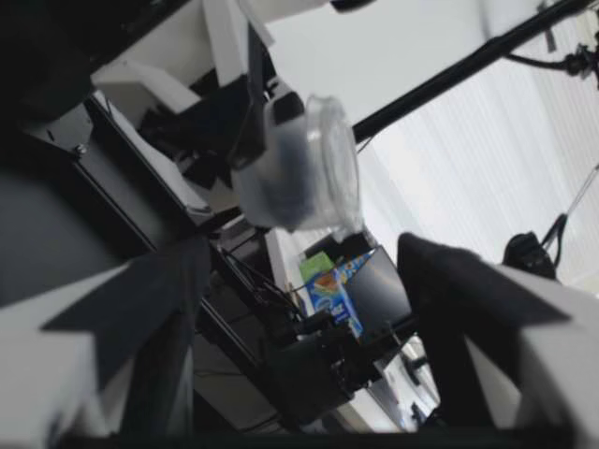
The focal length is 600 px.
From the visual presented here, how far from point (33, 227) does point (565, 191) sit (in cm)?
162.5

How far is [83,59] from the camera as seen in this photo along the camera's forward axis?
1.629ft

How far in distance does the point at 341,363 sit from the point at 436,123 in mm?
1024

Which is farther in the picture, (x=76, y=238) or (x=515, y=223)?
(x=515, y=223)

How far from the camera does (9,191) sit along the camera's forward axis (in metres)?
0.458

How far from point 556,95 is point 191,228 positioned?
1200 mm

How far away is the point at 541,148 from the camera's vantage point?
1.681 metres

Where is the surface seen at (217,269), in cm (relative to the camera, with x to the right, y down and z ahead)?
(-13.9, 6.7, 82.8)

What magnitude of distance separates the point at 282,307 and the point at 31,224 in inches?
18.65

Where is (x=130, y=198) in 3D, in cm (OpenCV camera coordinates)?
(-21.0, -2.5, 67.0)

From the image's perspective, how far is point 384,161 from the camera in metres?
1.627

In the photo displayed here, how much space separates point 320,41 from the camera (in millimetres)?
1226

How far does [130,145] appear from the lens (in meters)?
0.728

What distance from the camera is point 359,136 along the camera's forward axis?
2.608 feet

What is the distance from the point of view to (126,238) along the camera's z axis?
594 mm

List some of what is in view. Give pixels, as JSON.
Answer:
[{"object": "cup", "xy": [299, 164]}]

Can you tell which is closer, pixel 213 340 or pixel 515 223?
pixel 213 340

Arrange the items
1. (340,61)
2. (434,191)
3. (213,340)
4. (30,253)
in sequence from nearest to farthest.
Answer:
(30,253) → (213,340) → (340,61) → (434,191)
